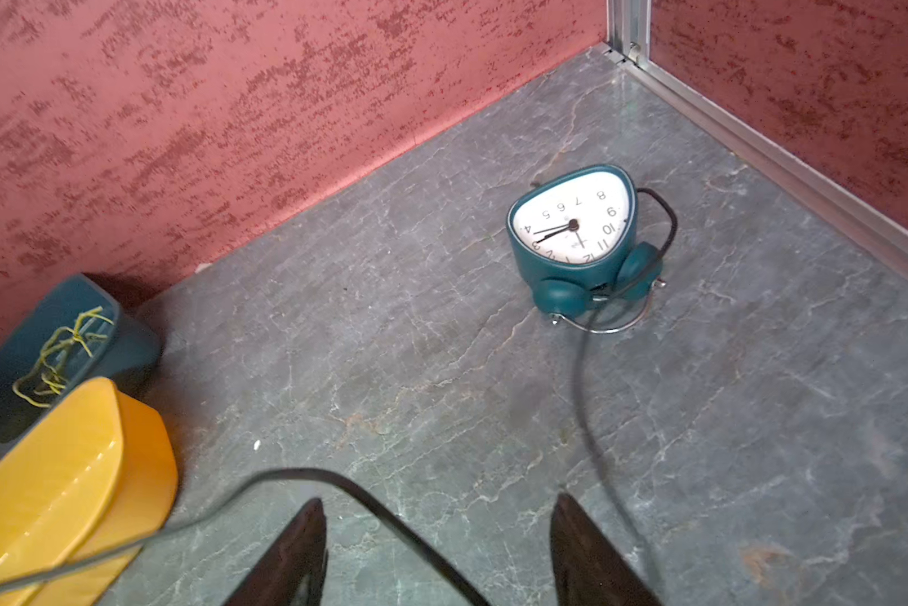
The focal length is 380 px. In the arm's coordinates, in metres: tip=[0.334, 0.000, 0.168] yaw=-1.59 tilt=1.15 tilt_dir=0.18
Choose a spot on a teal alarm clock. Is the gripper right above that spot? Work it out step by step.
Teal alarm clock: at (573, 220)
Where the gripper would land: (548, 567)
Error right in the image ≈ 0.062 m
Error up in the image ≈ 0.181 m
Image right, in the arm's axes = (cos(yaw), sin(yaw)) = (cos(-1.59), sin(-1.59)) = (-0.019, -1.000)
Image up, in the arm's axes = (-sin(yaw), cos(yaw)) = (1.000, -0.019)
Move = error right × image right + error up × image up = 0.062 × (-0.019, -1.000) + 0.181 × (1.000, -0.019) = (0.180, -0.065) m
Goal = tip + move = (0.334, 0.000) + (0.180, -0.065) = (0.514, -0.065) m
Length of the move = √(0.180² + (-0.065)²) = 0.191 m
Lined up (within 0.02 m)? 0.191 ≥ 0.02, so no
